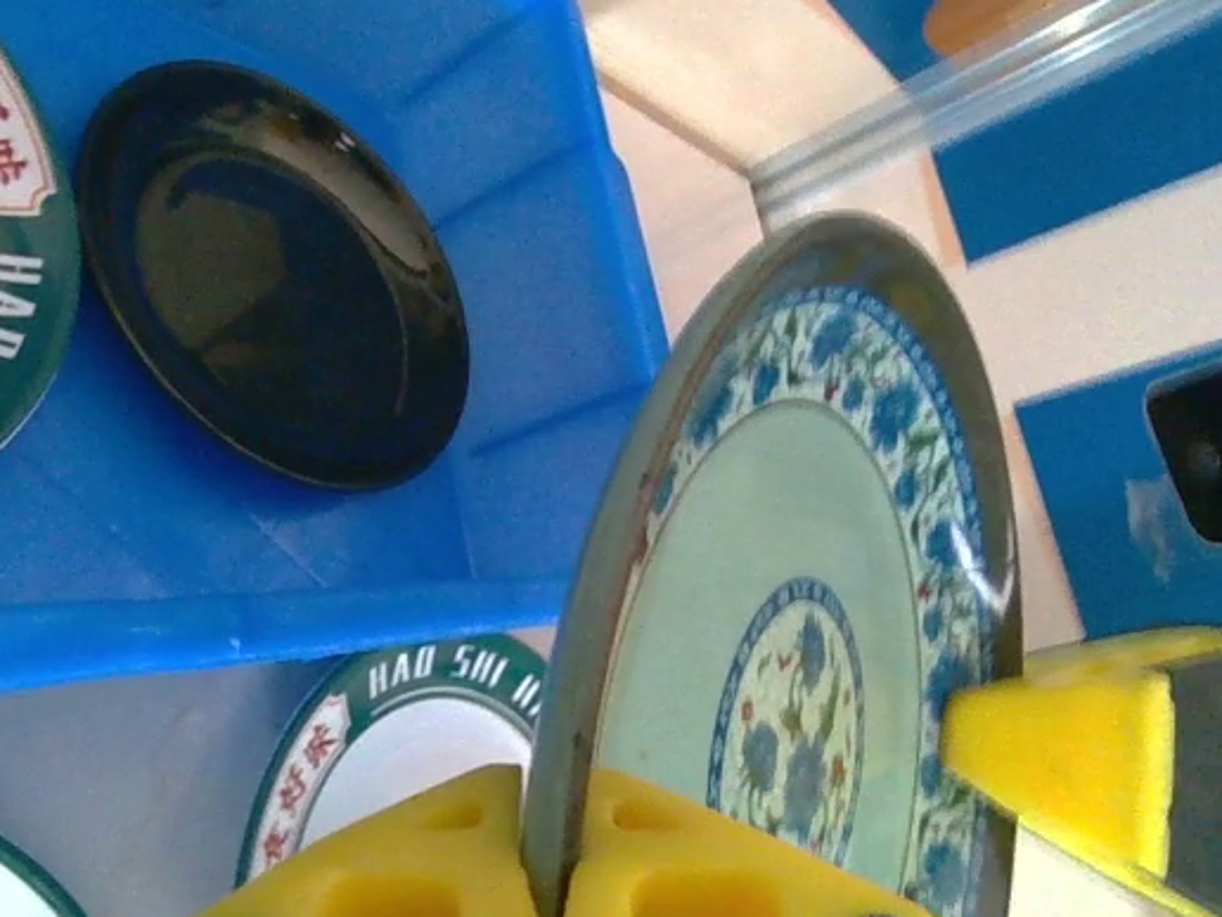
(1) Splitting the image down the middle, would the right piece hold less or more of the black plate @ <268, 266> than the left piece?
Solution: less
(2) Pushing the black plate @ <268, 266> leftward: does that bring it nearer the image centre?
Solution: no
